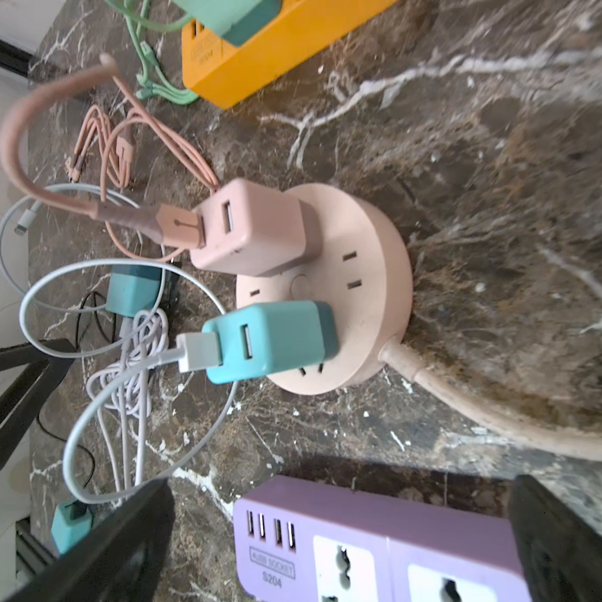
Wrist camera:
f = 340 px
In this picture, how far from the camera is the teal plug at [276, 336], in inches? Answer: It's about 5.1 inches away.
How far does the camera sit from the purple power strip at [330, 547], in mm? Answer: It's 158 millimetres away.
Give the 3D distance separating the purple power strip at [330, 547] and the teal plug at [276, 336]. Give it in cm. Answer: I'd say 10.2 centimetres.
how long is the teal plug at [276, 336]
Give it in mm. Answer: 50 millimetres or so.
